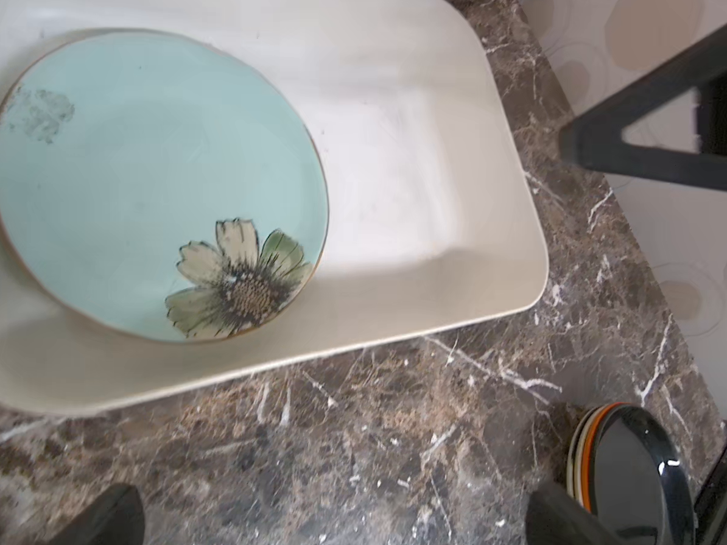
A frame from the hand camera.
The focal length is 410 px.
Operator: What's the along-axis gap between the gripper tips and the teal flower-painted plate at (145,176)? A rough figure will do.
Robot: About 204 mm.
Operator: lateral offset of the teal flower-painted plate from the end effector's fingertips. A rough figure will do.
Robot: 118 mm to the left.
